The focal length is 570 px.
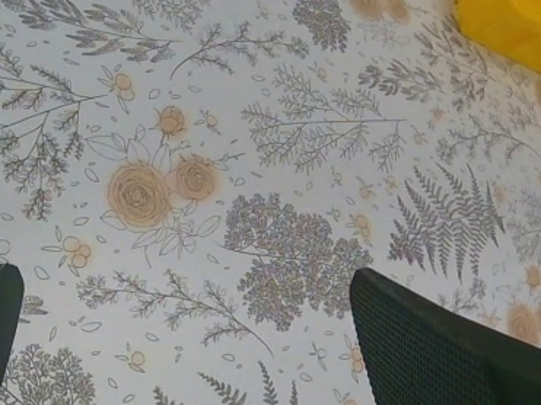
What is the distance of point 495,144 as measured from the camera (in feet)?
1.860

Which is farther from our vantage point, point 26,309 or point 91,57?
point 91,57

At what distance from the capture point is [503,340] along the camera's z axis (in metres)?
0.102

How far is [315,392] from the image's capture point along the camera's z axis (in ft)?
1.219

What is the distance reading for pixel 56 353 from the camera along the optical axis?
27.8 cm

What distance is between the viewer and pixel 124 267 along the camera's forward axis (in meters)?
0.313

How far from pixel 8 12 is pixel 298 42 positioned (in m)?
0.216

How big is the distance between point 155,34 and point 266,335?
8.05 inches

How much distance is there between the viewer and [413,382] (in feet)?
0.369

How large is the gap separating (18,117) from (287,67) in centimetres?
20.6

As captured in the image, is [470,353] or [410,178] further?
[410,178]

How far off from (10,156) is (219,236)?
0.437 ft

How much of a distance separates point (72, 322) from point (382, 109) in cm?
30.6

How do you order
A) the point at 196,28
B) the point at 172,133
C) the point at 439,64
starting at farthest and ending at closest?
the point at 439,64 → the point at 196,28 → the point at 172,133

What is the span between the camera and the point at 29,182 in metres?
0.291

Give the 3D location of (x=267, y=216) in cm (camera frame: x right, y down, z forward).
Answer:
(-0.3, 0.9, 38.2)

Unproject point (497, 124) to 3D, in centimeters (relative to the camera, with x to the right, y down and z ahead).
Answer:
(21.4, -7.4, 57.9)

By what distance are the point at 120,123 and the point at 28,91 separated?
0.056 m

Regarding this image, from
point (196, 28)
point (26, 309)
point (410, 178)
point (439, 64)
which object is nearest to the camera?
point (26, 309)

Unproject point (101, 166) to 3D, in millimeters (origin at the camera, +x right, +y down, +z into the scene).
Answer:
(-97, -21, 318)

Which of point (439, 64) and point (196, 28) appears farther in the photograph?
point (439, 64)

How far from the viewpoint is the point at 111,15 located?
347 mm

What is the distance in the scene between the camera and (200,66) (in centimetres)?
37.9
